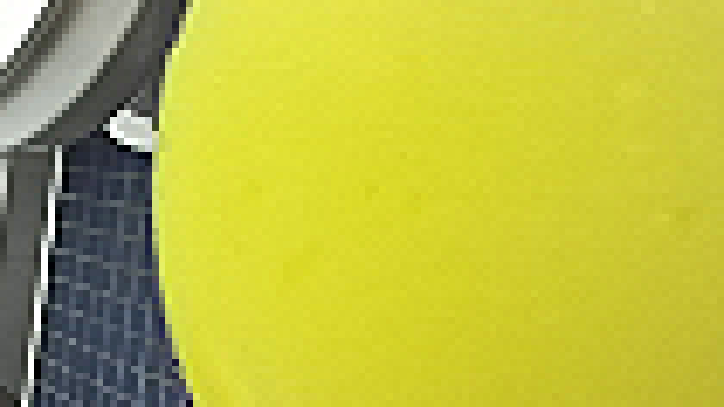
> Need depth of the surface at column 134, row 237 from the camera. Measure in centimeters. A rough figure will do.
97 centimeters.
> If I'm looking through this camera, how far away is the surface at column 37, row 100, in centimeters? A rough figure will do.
45 centimeters.
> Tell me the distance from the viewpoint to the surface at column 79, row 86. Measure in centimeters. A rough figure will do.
46 centimeters.
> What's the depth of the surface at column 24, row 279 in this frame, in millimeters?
1066 millimeters.
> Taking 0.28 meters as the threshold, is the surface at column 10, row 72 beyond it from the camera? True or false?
True.
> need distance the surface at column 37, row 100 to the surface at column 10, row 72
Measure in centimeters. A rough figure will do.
4 centimeters.
